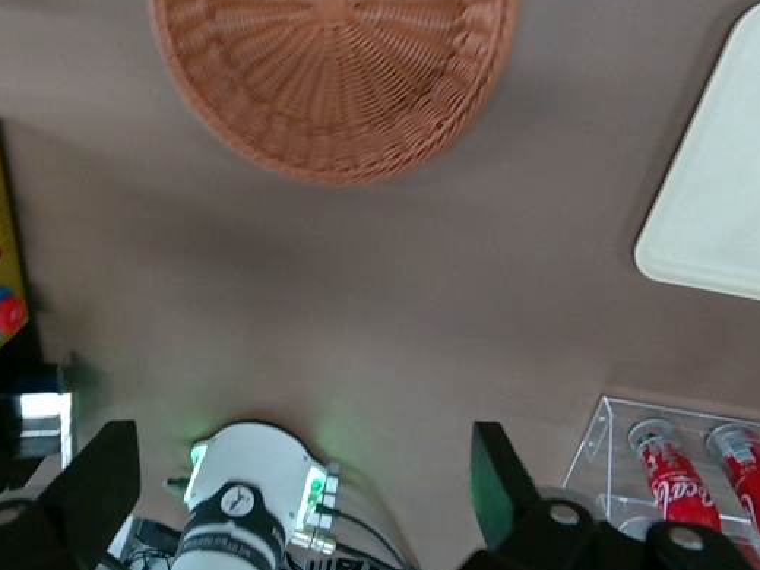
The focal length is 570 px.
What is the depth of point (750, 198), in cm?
52.5
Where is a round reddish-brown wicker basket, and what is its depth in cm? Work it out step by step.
Position in the image: (336, 25)
Opposite edges: (160, 37), (510, 37)
Span in the image = 510 - 160 = 350 px
Actual span: about 29.1 cm
Depth = focal length * actual span / span in the image = 570 * 29.1 / 350 = 47.4 cm
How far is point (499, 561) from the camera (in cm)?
8.6
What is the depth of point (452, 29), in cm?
48.7
